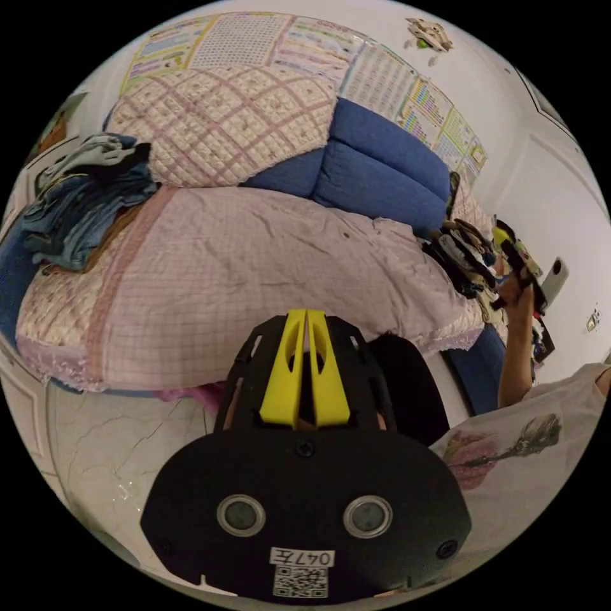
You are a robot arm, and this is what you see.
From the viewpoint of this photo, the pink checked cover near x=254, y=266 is 0.8 m away.
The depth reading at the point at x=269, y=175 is 1.2 m.
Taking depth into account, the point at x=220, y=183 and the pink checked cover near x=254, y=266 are 1.0 m apart.
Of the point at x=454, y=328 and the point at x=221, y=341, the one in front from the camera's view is the point at x=221, y=341.
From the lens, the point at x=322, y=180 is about 1.4 m away.
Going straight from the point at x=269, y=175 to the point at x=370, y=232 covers 1.0 m.
